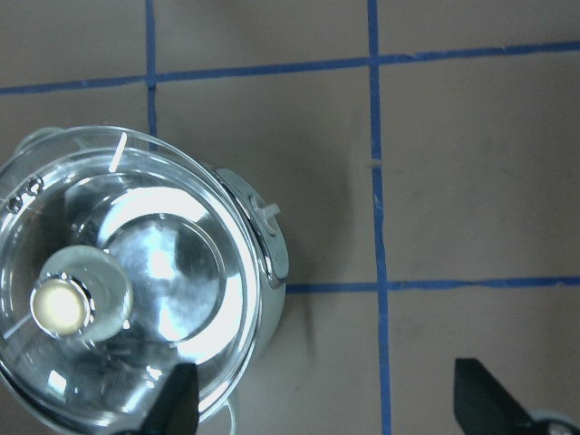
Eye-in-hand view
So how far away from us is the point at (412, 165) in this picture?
approx. 43.3 centimeters
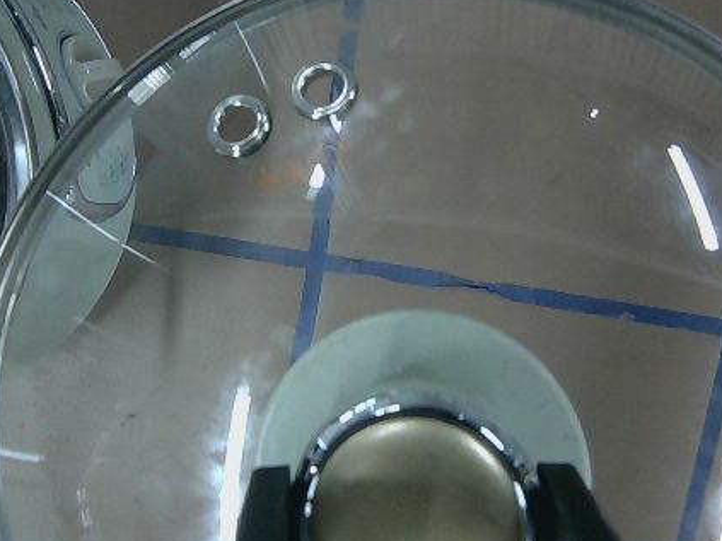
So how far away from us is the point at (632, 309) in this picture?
approx. 44.1 centimeters
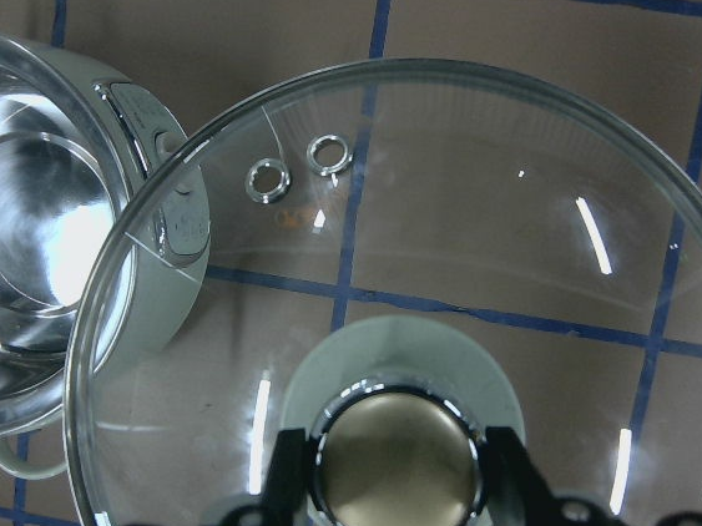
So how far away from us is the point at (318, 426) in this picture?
approx. 14.8 centimeters
